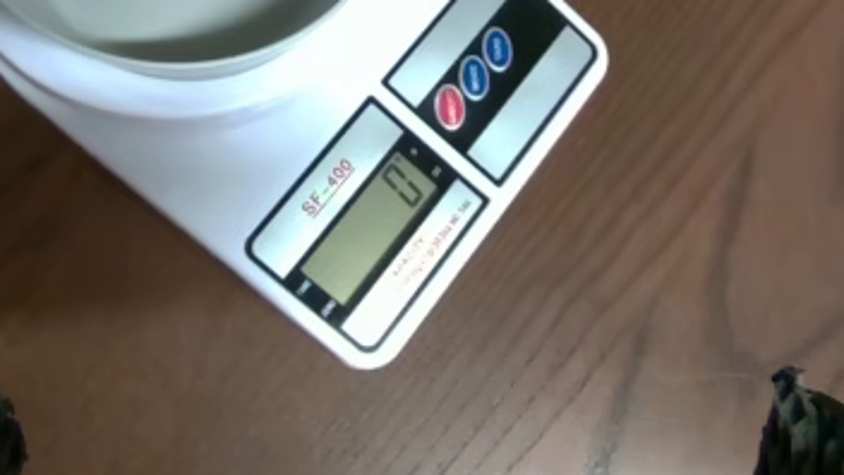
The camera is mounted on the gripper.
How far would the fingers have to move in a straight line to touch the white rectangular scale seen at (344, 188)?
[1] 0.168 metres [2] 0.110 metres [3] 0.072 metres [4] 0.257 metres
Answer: 1
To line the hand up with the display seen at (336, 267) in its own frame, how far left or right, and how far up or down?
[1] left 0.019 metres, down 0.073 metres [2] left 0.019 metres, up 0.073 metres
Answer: 1
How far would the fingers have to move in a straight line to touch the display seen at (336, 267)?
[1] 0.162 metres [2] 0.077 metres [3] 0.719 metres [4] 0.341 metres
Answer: 1
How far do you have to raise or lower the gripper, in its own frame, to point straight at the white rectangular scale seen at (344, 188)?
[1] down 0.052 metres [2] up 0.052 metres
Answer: 1
